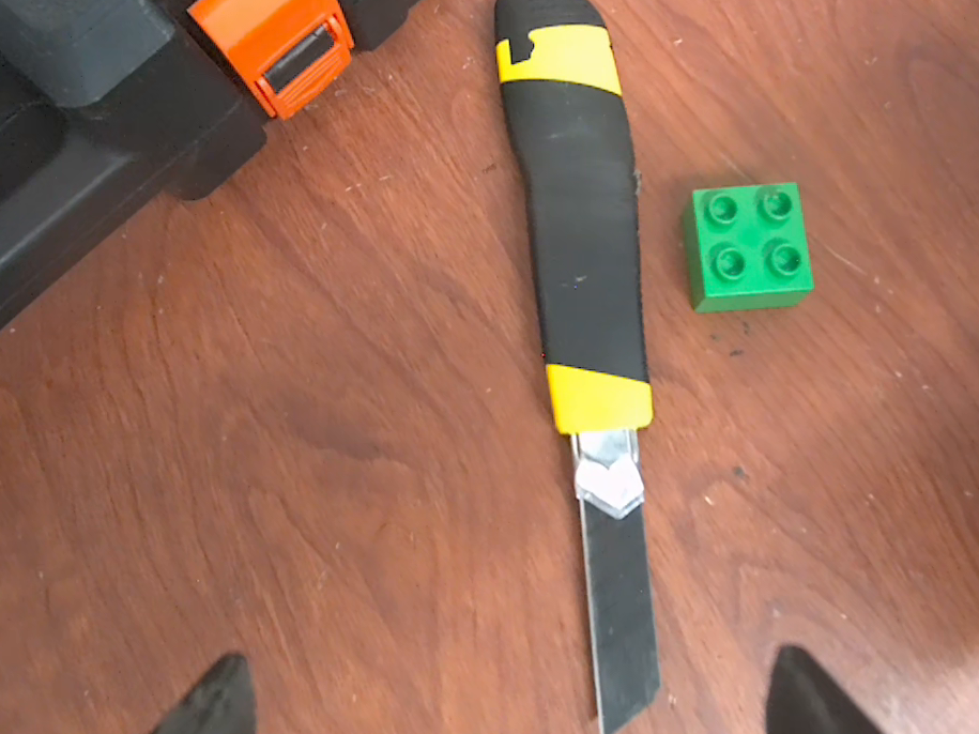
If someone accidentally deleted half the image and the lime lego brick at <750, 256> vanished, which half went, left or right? right
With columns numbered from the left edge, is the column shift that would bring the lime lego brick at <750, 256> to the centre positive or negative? negative
